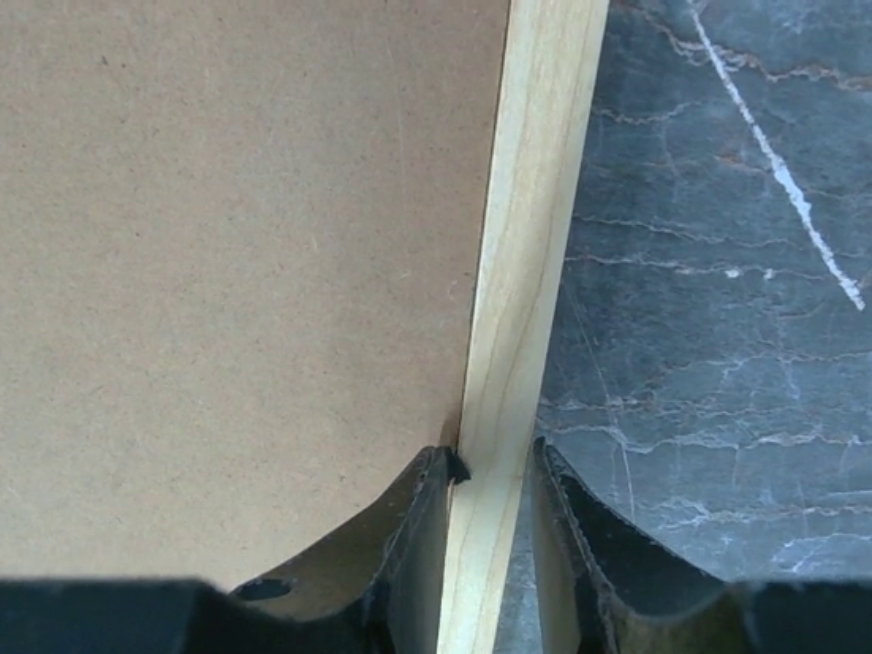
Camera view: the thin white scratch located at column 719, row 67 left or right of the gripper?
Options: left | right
right
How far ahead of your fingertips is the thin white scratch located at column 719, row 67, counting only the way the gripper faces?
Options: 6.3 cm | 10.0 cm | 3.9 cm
3.9 cm
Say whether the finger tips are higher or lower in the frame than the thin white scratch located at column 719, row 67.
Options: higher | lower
lower
